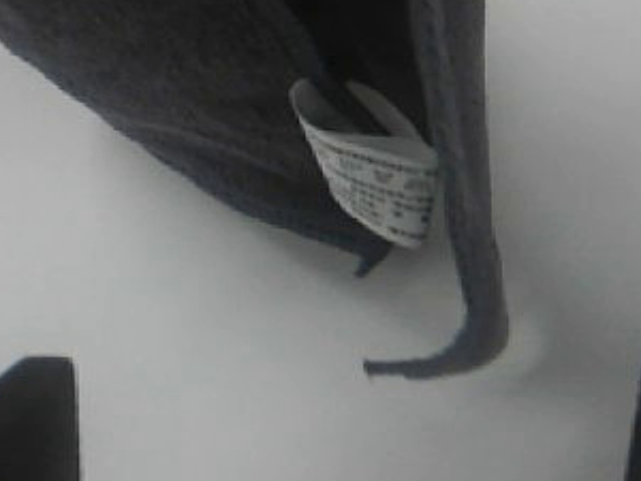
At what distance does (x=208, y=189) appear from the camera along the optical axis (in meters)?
0.238

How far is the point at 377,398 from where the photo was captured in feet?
0.748

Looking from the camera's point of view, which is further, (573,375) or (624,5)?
(624,5)

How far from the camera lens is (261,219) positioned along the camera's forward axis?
0.241m

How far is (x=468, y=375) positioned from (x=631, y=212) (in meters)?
0.053

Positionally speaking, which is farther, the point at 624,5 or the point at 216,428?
the point at 624,5

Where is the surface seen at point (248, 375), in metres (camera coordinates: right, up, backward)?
(-0.015, -0.029, -0.232)

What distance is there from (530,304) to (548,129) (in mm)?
43

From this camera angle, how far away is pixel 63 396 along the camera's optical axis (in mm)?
116

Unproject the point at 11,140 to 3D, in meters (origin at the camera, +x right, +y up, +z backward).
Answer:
(-0.074, 0.024, -0.259)

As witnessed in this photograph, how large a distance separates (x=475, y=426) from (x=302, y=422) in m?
0.036

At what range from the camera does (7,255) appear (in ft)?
0.812

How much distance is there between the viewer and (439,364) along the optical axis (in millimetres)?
227

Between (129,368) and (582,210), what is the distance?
0.106 meters

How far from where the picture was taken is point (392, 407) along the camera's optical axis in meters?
0.227

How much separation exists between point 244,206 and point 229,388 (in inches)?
1.55

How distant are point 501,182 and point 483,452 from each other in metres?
0.061

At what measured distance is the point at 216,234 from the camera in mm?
245

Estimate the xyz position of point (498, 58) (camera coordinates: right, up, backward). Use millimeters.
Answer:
(43, 44, -256)

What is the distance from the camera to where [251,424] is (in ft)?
0.749
